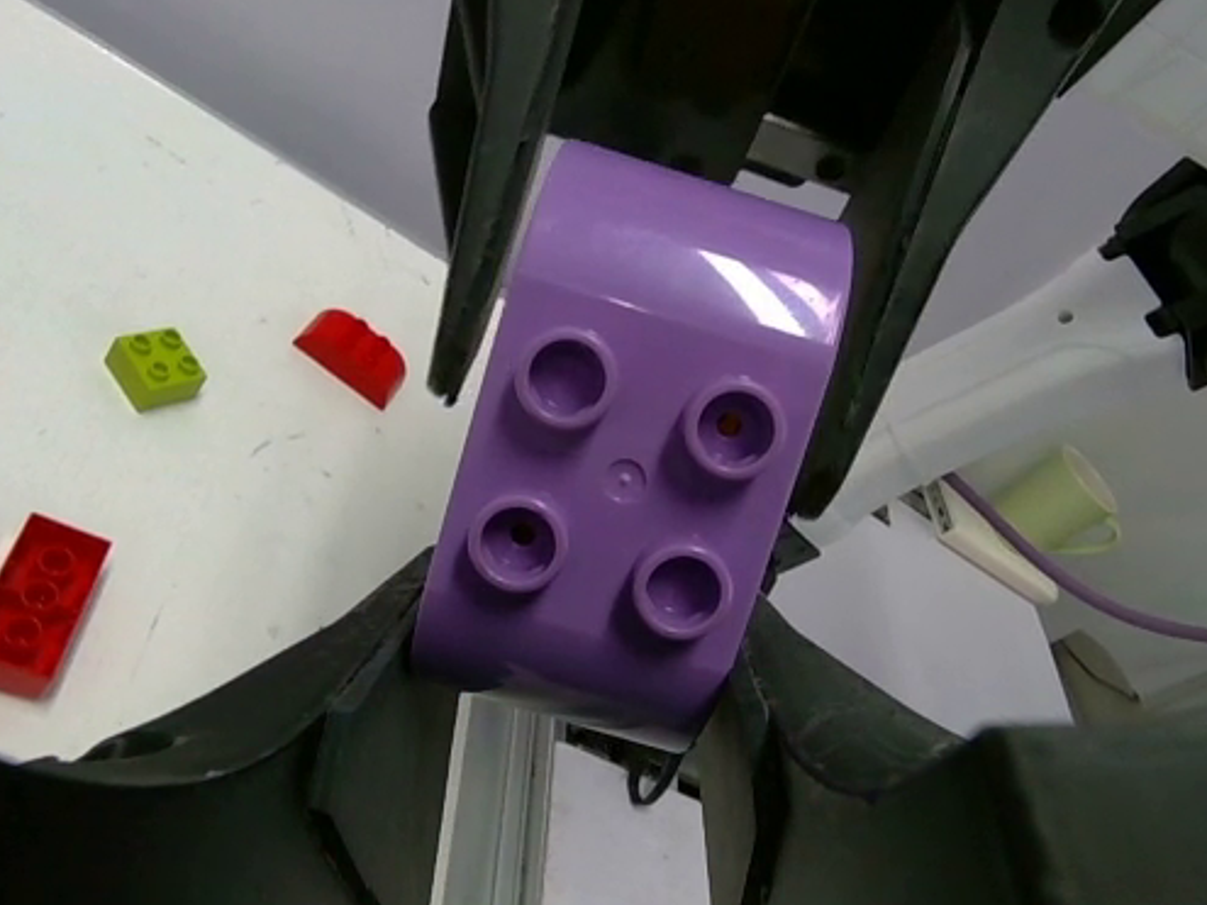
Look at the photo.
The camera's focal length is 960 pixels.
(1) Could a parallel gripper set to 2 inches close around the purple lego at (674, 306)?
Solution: Yes.
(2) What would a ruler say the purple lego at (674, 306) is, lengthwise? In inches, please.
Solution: 2.3 inches.
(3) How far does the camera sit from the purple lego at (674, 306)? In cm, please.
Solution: 9.0 centimeters.
